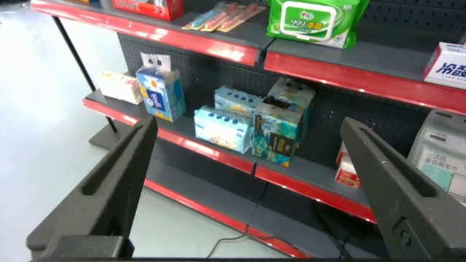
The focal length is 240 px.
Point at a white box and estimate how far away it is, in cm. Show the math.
Pixel: (444, 72)
Opposite edges: (443, 85), (449, 44)
Apparent size = sqrt((449 - 443)^2 + (85 - 44)^2) = 41 px
True size ≈ 7.0 cm
Depth = focal length * true size / apparent size = 240 * 7.0 / 41 = 41.0 cm
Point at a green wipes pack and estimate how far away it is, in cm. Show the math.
Pixel: (311, 21)
Opposite edges: (269, 24), (355, 24)
Apparent size = 355 - 269 = 86 px
True size ≈ 18.7 cm
Depth = focal length * true size / apparent size = 240 * 18.7 / 86 = 52.2 cm
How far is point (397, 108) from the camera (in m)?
0.754
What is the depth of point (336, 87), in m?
0.802
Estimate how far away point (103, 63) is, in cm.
218.1
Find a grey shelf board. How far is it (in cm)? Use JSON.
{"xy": [285, 217], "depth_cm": 104.3}
